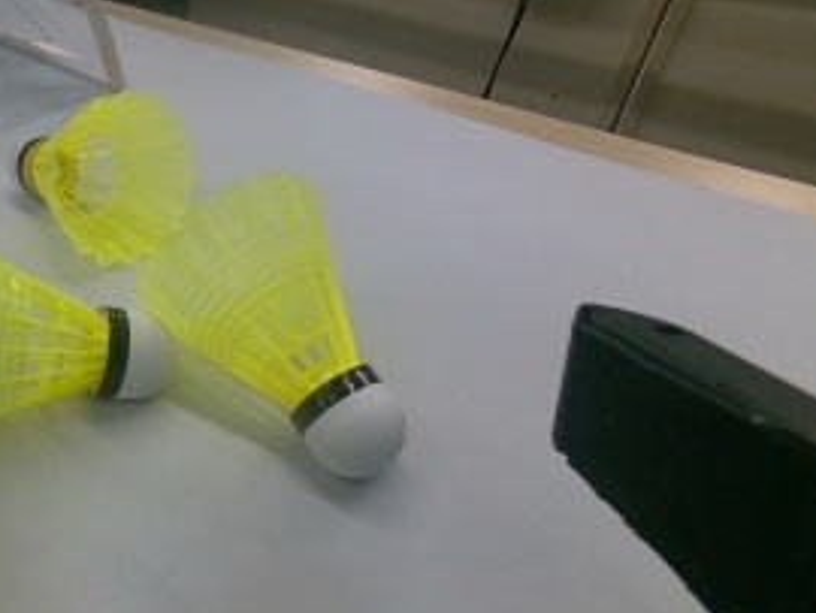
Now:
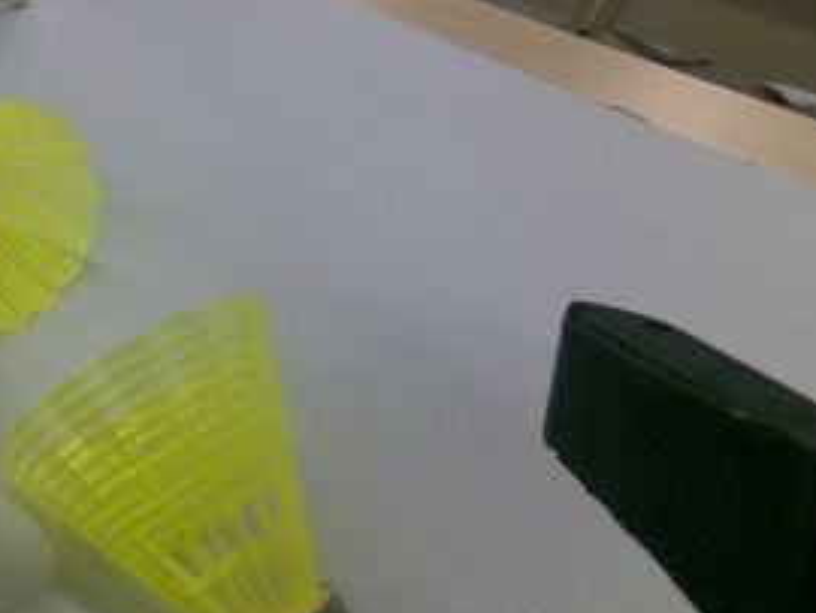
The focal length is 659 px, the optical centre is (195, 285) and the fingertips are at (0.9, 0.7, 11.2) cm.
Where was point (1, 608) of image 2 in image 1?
[136, 394]
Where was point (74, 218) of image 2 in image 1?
[172, 195]
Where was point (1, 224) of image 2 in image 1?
[118, 204]
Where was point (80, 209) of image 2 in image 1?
[178, 187]
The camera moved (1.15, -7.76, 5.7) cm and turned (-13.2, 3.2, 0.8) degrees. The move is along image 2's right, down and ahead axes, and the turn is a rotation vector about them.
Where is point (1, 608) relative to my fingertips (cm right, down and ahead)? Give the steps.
In image 1: (136, 394)
Lens distortion: small
Corrected for the turn = (136, 394) rotated by (13.2, -3.2, -0.8) degrees = (100, 242)
Shift in y = 242 - 608 = -366 px
Pixels from centre = 242 - 285 = -43 px
Depth = (focal length × move down - pixels from centre × move ahead) / shift = (659 × (-7.76) - (-43) × 5.7) / (-366) = (-5113.84 - (-245.1)) / (-366) = -4868.74 / (-366) = 13.3 cm
Right of the camera = (x - centre x) × depth / focal length = (1 - 195) × 13.3 / 659 = -3.9 cm
Down from the camera = (y - centre y) × depth / focal length = (608 - 285) × 13.3 / 659 = 6.5 cm
Offset = (right, down, depth) - fingertips = (-3.9, 6.5, 13.3) - (0.9, 0.7, 11.2) = (-4.8, 5.8, 2.1) cm
Between the fingers? no
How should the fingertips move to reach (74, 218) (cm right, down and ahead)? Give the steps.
In image 1: (172, 195)
Lens distortion: small
Corrected for the turn = (172, 195) rotated by (13.2, -3.2, -0.8) degrees = (130, 32)
Shift in y = 32 - 218 = -186 px
Pixels from centre = 32 - 285 = -253 px
Depth = (focal length × move down - pixels from centre × move ahead) / shift = (659 × (-7.76) - (-253) × 5.7) / (-186) = (-5113.84 - (-1442.1)) / (-186) = -3671.74 / (-186) = 19.7 cm
Right of the camera = (x - centre x) × depth / focal length = (74 - 195) × 19.7 / 659 = -3.6 cm
Down from the camera = (y - centre y) × depth / focal length = (218 - 285) × 19.7 / 659 = -2.0 cm
Offset = (right, down, depth) - fingertips = (-3.6, -2.0, 19.7) - (0.9, 0.7, 11.2) = (-4.5, -2.7, 8.5) cm
Between the fingers? no
